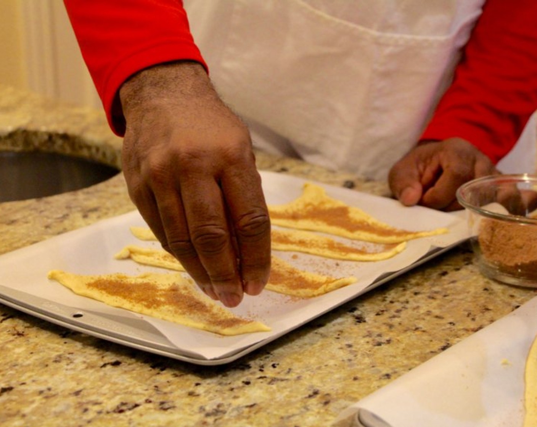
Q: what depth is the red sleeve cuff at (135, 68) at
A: Close to 31.7in.
